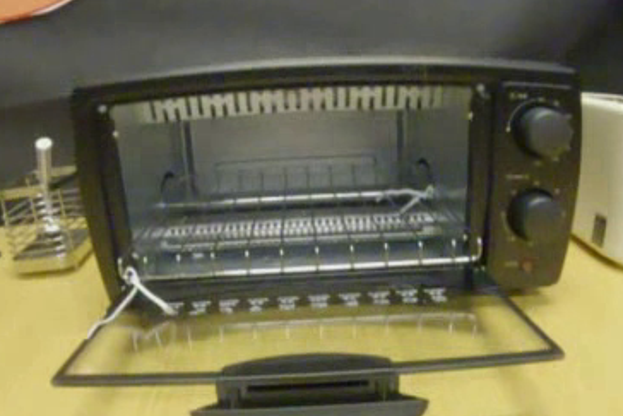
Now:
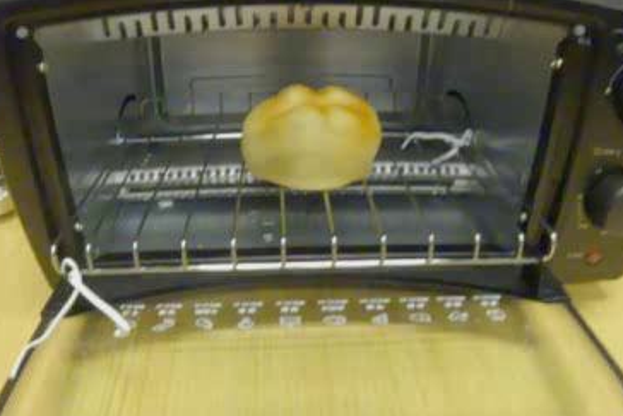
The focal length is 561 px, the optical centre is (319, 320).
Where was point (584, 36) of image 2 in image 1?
[484, 91]
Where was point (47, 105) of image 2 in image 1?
[115, 157]
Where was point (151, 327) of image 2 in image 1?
[187, 331]
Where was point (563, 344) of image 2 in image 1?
[499, 321]
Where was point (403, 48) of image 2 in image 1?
[382, 129]
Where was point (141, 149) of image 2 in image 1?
[178, 213]
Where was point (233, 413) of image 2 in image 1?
hidden
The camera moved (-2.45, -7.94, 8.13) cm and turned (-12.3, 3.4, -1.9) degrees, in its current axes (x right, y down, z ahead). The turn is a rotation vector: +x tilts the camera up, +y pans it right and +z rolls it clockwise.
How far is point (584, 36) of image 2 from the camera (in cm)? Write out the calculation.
Same point in image 1: (484, 91)
Lens distortion: too large to triangulate
Depth by eye ≈ 19.4 cm
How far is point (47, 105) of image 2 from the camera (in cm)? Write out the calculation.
Same point in image 1: (115, 157)
Lens distortion: too large to triangulate
Depth by eye ≈ 21.0 cm
